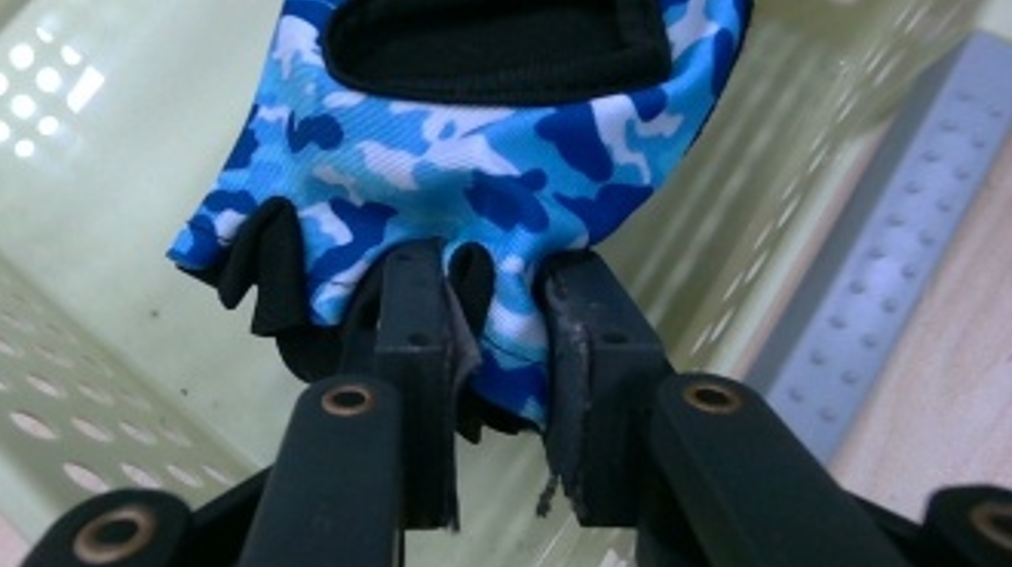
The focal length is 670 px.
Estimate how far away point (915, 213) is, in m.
0.094
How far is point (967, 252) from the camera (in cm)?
17.0
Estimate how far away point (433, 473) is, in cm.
7.6
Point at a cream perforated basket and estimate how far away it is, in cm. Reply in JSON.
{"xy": [32, 16], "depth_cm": 24.3}
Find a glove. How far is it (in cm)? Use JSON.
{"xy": [504, 47], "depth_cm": 9.5}
